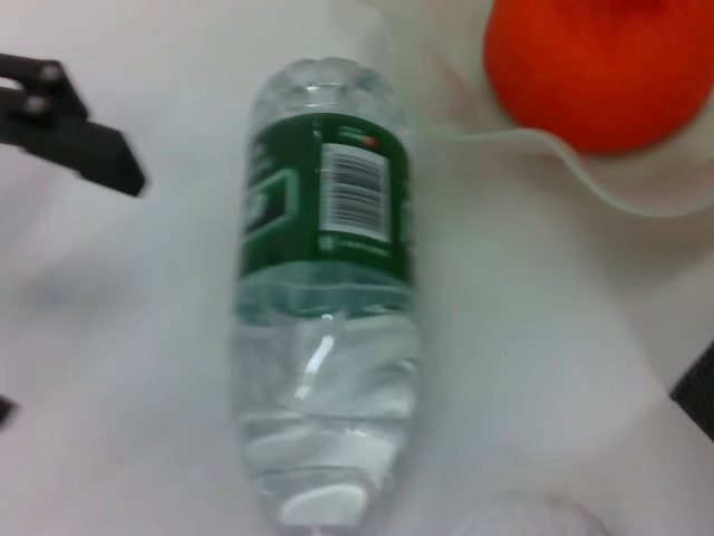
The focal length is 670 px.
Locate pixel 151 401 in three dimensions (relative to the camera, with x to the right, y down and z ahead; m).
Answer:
(-0.078, 0.048, 0.249)

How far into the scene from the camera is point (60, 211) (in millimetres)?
295

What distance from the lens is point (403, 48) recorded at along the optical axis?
30.4 centimetres

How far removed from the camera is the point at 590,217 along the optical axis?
0.259 metres

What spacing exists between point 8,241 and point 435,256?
18.3cm

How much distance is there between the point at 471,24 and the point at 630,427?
18.2 cm

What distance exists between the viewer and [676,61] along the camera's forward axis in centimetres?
23.0

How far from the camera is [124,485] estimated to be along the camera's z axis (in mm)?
237

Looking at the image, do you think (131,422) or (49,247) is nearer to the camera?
(131,422)

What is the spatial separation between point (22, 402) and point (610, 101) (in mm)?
240

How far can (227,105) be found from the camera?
12.20 inches

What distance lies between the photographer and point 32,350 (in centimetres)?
26.6

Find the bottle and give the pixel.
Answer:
(326,325)

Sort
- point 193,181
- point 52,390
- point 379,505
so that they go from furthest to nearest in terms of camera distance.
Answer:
point 193,181 → point 52,390 → point 379,505

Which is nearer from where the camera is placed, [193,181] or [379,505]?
[379,505]

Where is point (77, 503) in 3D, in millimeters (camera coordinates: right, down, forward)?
(-99, 81, 237)

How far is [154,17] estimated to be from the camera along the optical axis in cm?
34.5

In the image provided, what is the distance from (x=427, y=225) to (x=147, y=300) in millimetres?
115
